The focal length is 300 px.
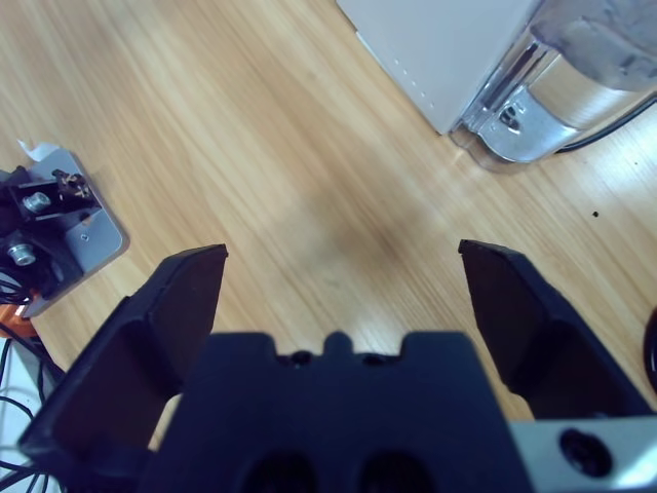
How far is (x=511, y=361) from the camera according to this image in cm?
8.6

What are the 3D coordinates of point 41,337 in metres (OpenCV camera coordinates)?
(-0.248, 0.064, 0.250)

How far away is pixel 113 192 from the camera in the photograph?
26.1cm

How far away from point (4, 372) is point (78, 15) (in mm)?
338

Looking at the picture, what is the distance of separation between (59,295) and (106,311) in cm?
4.2

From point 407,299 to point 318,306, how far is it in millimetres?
73

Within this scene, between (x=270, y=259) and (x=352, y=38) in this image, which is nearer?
(x=270, y=259)

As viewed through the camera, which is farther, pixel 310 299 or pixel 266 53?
pixel 266 53

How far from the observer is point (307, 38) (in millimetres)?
276

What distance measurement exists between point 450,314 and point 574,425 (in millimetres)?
212

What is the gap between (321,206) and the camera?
259 mm

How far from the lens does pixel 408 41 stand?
0.731 ft

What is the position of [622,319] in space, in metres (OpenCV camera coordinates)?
(0.238, 0.049, 0.250)

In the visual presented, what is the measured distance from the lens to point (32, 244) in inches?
8.82

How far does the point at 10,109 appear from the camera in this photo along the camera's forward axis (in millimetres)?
270

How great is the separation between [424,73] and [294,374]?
9.89 inches

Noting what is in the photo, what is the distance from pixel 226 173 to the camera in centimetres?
26.2

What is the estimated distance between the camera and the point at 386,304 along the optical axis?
25.1cm

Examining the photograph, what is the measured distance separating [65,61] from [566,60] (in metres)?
0.40

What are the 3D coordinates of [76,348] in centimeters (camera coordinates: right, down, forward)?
(-21.5, 7.3, 24.8)

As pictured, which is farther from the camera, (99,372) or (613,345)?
(613,345)
